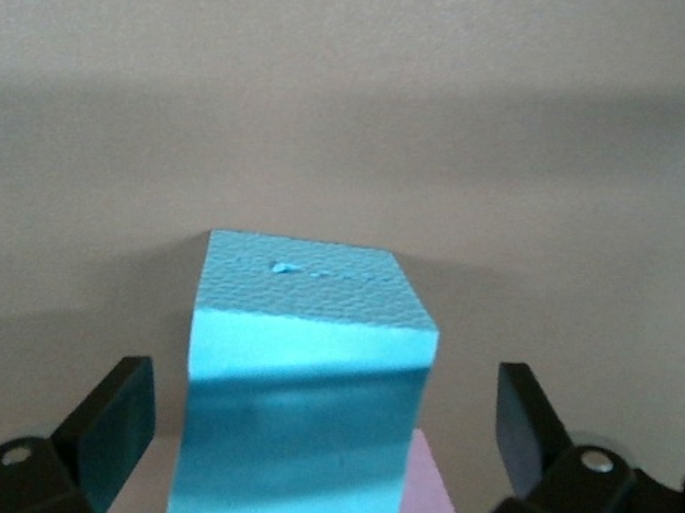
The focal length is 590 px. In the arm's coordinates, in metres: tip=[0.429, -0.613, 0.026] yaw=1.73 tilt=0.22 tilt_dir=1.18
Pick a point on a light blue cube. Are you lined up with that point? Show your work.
Light blue cube: pixel (307, 383)
Where the gripper would land: (327, 392)
Error right in the picture ≈ -0.007 m
Error up in the picture ≈ 0.018 m
Picture right, in the arm's axes = (cos(yaw), sin(yaw)) = (cos(1.73), sin(1.73)) = (-0.159, 0.987)
Picture up, in the arm's axes = (-sin(yaw), cos(yaw)) = (-0.987, -0.159)
Move = error right * picture right + error up * picture up = -0.007 * (-0.159, 0.987) + 0.018 * (-0.987, -0.159) = (-0.017, -0.010) m
Target = tip + move = (0.429, -0.613) + (-0.017, -0.010) = (0.412, -0.623) m
Length of the move = sqrt((-0.017)^2 + (-0.010)^2) = 0.01972 m
Lined up (within 0.02 m)? 0.01972 < 0.02, so yes
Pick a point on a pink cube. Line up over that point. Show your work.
Pink cube: pixel (429, 491)
Where the gripper would land: (327, 392)
Error right in the picture ≈ 0.032 m
Error up in the picture ≈ -0.043 m
Picture right, in the arm's axes = (cos(yaw), sin(yaw)) = (cos(1.73), sin(1.73)) = (-0.159, 0.987)
Picture up, in the arm's axes = (-sin(yaw), cos(yaw)) = (-0.987, -0.159)
Move = error right * picture right + error up * picture up = 0.032 * (-0.159, 0.987) + (-0.043) * (-0.987, -0.159) = (0.037, 0.038) m
Target = tip + move = (0.429, -0.613) + (0.037, 0.038) = (0.466, -0.575) m
Length of the move = sqrt(0.037^2 + 0.038^2) = 0.053 m
Lined up before moving (within 0.02 m)? 0.053 >= 0.02, so no
